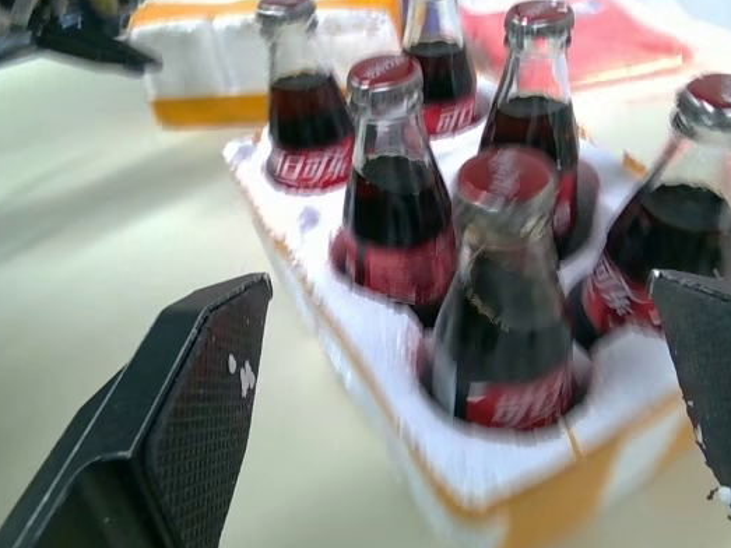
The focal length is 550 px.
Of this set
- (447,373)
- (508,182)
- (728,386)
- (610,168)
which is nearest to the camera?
(728,386)

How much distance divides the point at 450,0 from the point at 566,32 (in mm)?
91

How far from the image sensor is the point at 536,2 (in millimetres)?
219

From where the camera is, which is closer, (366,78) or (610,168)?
(366,78)

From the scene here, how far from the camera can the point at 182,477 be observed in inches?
2.55

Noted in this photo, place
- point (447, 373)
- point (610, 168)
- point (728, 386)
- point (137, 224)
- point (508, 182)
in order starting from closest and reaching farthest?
point (728, 386) → point (508, 182) → point (447, 373) → point (610, 168) → point (137, 224)

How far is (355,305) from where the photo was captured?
0.222 metres

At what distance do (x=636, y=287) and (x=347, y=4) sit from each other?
36.6cm

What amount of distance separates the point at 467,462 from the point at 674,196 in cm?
11.0

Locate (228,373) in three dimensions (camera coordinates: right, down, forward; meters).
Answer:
(-0.019, 0.014, 0.079)

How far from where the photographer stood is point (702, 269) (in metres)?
0.182

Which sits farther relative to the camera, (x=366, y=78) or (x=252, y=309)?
(x=366, y=78)

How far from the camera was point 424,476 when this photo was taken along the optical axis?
0.175 m

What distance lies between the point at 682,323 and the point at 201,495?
0.260ft

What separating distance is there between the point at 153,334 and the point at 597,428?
14.4 centimetres

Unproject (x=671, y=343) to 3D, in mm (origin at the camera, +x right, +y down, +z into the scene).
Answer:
(54, 12, 96)

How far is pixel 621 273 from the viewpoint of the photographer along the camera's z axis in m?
0.197

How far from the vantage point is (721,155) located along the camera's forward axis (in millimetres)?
164

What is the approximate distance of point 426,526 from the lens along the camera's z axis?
245 mm

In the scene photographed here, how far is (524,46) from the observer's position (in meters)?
0.217

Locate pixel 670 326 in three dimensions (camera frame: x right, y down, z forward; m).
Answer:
(0.054, 0.009, 0.096)

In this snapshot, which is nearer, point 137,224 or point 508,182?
point 508,182
